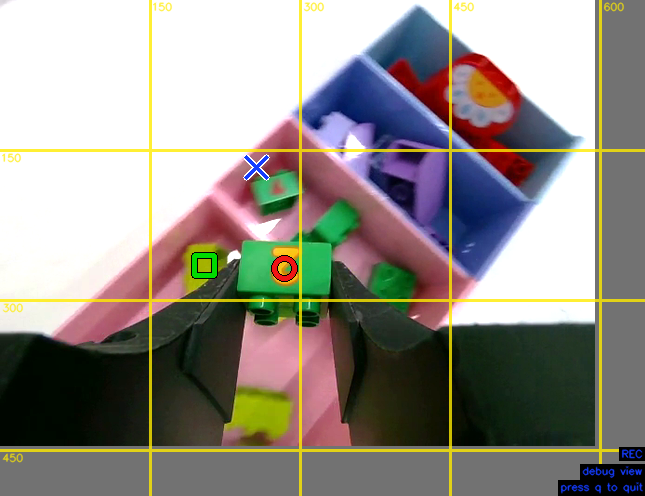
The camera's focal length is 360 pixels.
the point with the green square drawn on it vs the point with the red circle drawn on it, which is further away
the point with the green square drawn on it
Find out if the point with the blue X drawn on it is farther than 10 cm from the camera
yep
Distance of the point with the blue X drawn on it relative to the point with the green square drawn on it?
about 7.8 cm
